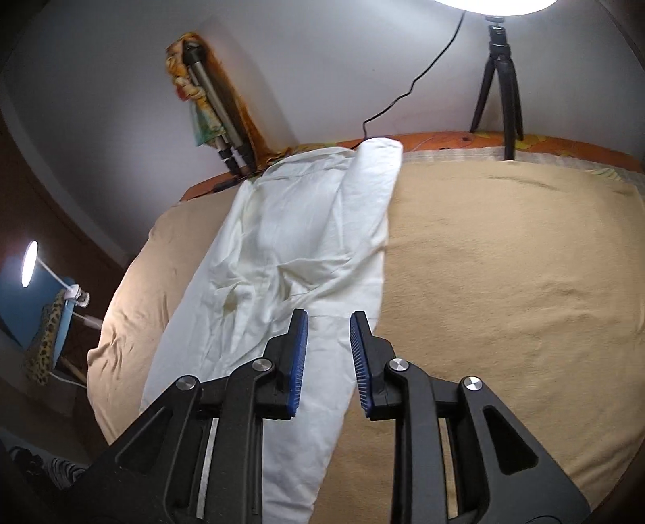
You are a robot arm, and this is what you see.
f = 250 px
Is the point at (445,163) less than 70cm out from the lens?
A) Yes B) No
A

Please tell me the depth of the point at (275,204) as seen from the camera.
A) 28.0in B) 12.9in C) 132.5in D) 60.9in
B

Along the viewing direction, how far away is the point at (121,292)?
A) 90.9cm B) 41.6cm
B

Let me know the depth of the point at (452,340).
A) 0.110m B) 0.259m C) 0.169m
C

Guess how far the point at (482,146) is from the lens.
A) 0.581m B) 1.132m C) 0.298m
C

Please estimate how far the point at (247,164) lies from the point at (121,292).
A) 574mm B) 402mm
B

